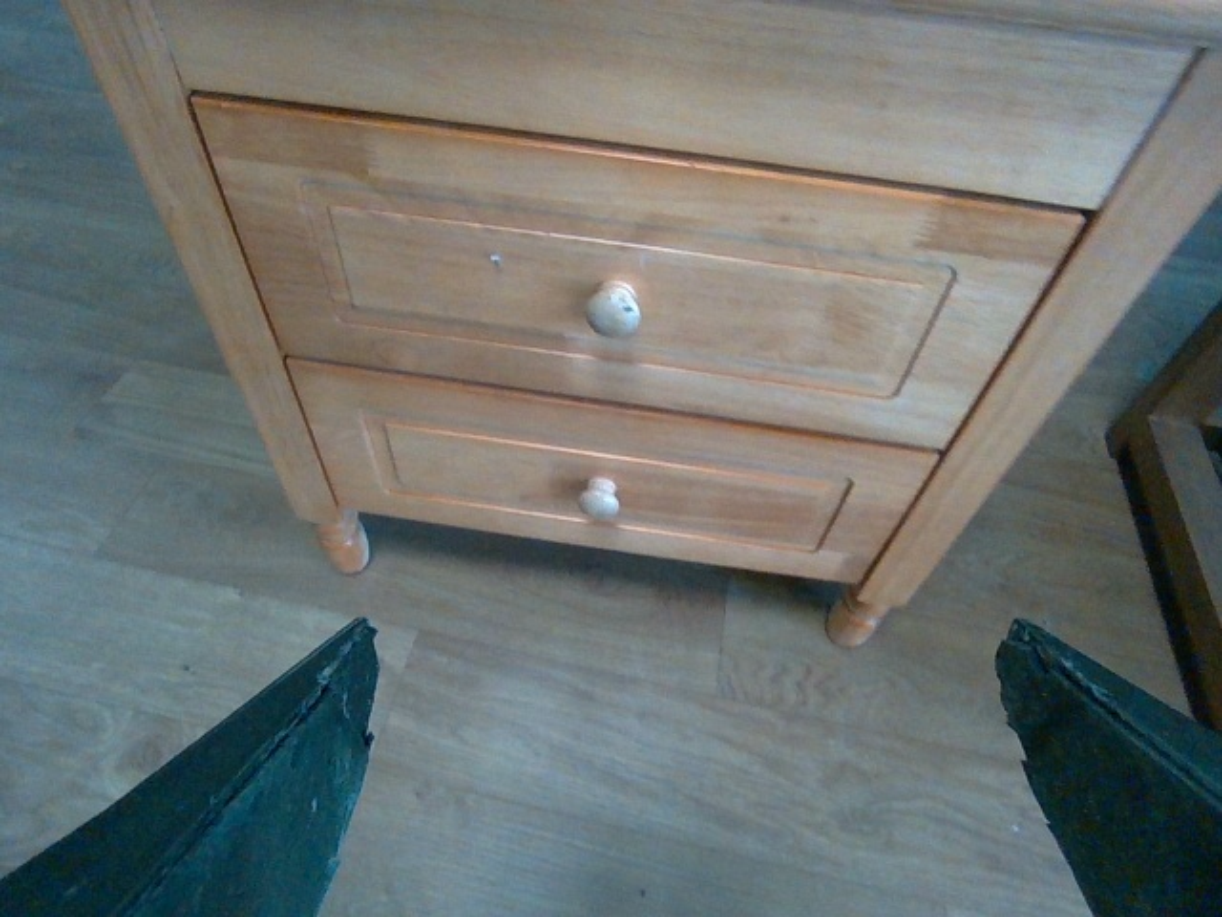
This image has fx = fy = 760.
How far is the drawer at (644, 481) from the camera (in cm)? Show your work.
True size ≈ 36.7 cm
Edges: (315, 433), (899, 519)
Size in the image = √((899 − 315)² + (519 − 433)²) = 590 px
Distance from the camera = focal length × true size ÷ size in the image = 760 × 36.7 ÷ 590 = 47.3 cm
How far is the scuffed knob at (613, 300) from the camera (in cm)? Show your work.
True size ≈ 2.5 cm
Edges: (613, 281), (613, 337)
Size in the image = 337 − 281 = 56 px
Distance from the camera = focal length × true size ÷ size in the image = 760 × 2.5 ÷ 56 = 33.9 cm
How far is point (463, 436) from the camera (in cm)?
45.7
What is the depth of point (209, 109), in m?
0.315
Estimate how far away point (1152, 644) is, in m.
0.634
